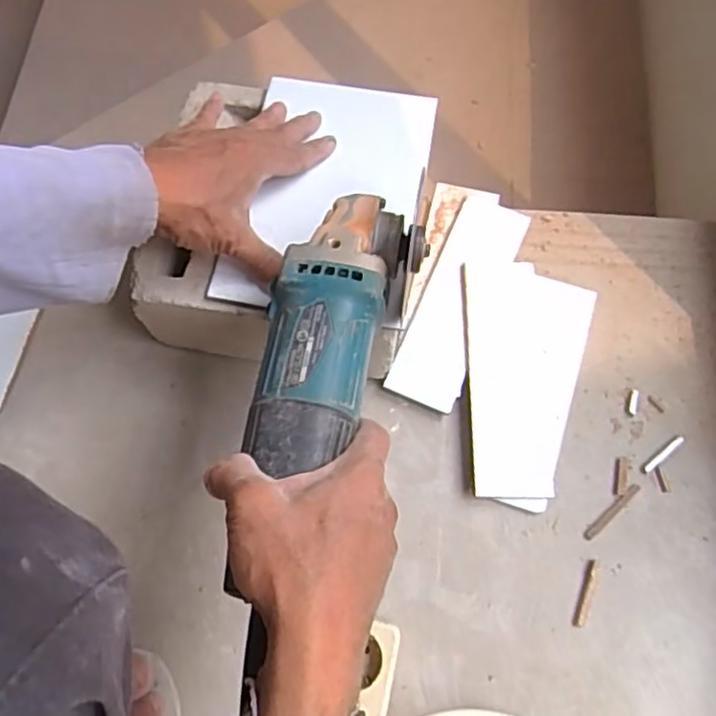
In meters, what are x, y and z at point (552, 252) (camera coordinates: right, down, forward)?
(0.173, -0.094, 0.581)

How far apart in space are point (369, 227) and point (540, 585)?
29.0 cm

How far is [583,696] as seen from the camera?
453 mm

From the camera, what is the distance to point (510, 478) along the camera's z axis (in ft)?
1.636

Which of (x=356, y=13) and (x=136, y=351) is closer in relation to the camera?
(x=136, y=351)

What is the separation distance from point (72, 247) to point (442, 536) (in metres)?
0.325

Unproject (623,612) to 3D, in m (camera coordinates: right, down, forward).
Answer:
(0.192, 0.184, 0.471)

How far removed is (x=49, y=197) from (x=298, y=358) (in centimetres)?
15.5

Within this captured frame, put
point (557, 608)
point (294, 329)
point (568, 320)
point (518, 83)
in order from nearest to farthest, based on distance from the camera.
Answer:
point (294, 329) → point (557, 608) → point (568, 320) → point (518, 83)

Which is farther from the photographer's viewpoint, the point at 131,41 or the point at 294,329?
the point at 131,41

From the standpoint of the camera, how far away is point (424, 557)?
0.490 meters

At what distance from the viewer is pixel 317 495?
0.310m

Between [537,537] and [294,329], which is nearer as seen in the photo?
[294,329]

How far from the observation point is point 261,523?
11.51 inches

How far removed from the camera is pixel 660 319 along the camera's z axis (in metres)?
0.553

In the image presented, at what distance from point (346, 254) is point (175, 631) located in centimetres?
30.7

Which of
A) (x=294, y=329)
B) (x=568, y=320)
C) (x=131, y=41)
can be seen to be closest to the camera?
(x=294, y=329)

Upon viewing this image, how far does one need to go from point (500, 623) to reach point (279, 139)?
1.258 ft

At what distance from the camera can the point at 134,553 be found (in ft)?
1.635

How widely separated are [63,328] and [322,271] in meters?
0.296

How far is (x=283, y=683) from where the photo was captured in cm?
26.1

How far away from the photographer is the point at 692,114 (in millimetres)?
779

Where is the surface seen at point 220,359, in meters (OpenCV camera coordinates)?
(-0.115, 0.001, 0.545)
